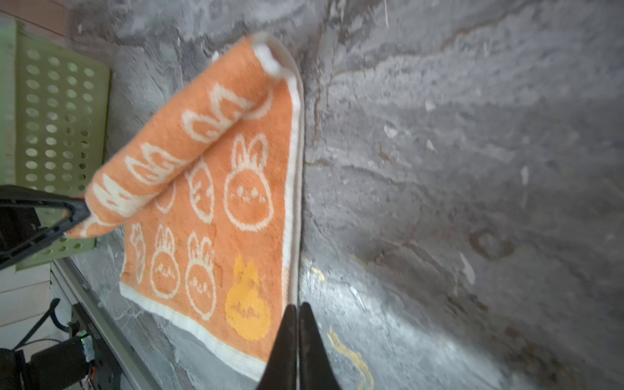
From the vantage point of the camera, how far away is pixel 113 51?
0.297 metres

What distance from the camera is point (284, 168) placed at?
14.1cm

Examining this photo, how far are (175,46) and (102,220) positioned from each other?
6.74 inches

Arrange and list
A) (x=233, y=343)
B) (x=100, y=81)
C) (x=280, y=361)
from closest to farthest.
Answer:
(x=280, y=361)
(x=233, y=343)
(x=100, y=81)

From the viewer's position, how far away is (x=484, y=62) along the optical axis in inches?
3.60

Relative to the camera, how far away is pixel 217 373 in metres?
0.191

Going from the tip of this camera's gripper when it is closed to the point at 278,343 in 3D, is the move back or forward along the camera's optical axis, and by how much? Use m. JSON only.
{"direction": "back", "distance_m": 0.024}

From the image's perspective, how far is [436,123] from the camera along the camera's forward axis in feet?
0.331

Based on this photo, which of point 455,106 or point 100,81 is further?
point 100,81

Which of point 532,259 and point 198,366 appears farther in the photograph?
point 198,366

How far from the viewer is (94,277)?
359 millimetres

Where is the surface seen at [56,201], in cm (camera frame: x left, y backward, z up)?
(21.4, -19.3, -0.8)

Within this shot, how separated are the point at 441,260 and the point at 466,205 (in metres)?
0.026

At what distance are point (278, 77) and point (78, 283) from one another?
1.846ft

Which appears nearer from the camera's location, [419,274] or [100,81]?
[419,274]

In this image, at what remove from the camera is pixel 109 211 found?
0.649 feet

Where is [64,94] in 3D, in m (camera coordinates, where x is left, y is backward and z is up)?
(0.288, -0.269, 0.112)

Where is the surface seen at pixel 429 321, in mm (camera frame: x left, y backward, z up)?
(-63, -104, -58)

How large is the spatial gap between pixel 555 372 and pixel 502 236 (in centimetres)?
4.9

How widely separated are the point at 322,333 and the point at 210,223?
11.6 centimetres

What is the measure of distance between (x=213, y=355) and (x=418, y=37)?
260 millimetres

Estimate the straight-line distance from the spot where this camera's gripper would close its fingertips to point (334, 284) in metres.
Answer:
0.043

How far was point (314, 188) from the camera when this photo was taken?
0.447 feet

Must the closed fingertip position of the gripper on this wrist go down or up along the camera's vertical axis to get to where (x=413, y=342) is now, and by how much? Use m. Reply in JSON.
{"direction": "down", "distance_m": 0.020}

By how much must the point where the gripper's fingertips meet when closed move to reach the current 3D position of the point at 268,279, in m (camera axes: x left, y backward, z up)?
(0.019, -0.056, -0.006)

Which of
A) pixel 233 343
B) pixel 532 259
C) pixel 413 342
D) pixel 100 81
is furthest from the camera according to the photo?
pixel 100 81

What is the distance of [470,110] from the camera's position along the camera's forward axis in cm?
9.4
